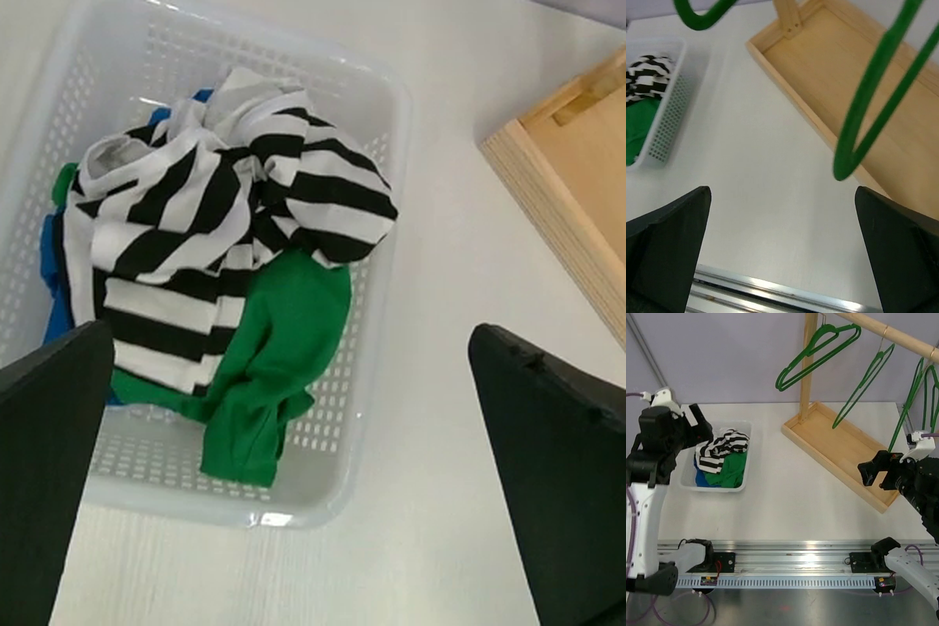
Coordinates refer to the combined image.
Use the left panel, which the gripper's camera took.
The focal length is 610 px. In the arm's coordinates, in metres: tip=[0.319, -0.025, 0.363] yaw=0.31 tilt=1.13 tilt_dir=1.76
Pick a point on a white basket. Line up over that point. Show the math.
White basket: at (7, 243)
Spot straight below the gripper: (200, 380)
Offset right in the picture ≈ -0.126 m
Offset up in the picture ≈ 0.082 m
Picture right, in the arm's axes = (cos(yaw), sin(yaw)) = (cos(0.31), sin(0.31)) = (0.952, 0.305)
Picture up, in the arm's axes = (-sin(yaw), cos(yaw)) = (-0.305, 0.952)
Move = offset right · picture right + offset up · picture up = -0.126 · (0.952, 0.305) + 0.082 · (-0.305, 0.952) = (-0.145, 0.040) m
Goal = tip + move = (0.319, -0.025) + (-0.145, 0.040) = (0.174, 0.015) m
Length of the move = √((-0.145)² + 0.040²) = 0.150 m
Lined up to begin with (within 0.02 m)? 0.150 ≥ 0.02, so no
